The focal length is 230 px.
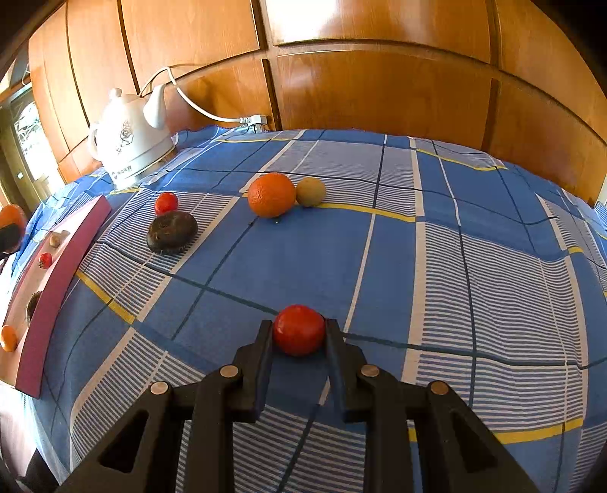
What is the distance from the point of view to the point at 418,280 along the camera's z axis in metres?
0.135

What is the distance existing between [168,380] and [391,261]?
15.8 cm

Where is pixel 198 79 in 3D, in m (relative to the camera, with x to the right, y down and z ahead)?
(-0.208, -0.386, 0.336)

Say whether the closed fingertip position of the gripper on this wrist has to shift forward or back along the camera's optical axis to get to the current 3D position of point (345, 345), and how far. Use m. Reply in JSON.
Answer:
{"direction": "back", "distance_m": 0.033}

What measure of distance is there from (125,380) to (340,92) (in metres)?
0.449

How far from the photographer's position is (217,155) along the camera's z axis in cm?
31.0

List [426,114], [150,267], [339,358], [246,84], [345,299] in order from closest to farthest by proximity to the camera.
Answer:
[339,358] → [345,299] → [150,267] → [426,114] → [246,84]

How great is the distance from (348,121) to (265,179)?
270 millimetres

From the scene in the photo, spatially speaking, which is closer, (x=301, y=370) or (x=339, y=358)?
(x=339, y=358)

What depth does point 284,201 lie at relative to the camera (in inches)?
6.92

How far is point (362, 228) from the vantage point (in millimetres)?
172

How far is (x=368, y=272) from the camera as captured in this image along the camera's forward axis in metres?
0.145

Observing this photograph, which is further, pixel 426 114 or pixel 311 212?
pixel 426 114

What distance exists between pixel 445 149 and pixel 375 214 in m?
0.221

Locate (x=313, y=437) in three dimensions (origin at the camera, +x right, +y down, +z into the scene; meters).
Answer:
(0.007, 0.078, 0.084)

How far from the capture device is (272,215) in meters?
0.183

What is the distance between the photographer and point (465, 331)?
10.6 centimetres

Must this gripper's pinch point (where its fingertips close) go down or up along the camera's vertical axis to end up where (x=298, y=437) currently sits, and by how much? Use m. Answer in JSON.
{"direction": "down", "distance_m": 0.042}

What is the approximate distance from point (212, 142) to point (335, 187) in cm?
28.6

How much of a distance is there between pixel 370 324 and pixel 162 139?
1.451ft

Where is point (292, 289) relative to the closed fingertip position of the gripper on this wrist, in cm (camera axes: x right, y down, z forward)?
(-0.5, -2.1, 1.4)

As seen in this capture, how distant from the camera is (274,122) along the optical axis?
1.268 ft

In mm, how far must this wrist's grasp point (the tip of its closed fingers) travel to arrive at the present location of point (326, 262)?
49

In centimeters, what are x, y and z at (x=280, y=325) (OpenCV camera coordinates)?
(-0.9, 2.9, 10.8)

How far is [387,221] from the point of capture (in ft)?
0.572

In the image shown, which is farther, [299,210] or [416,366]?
[299,210]

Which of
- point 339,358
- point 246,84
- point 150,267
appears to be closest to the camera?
point 339,358
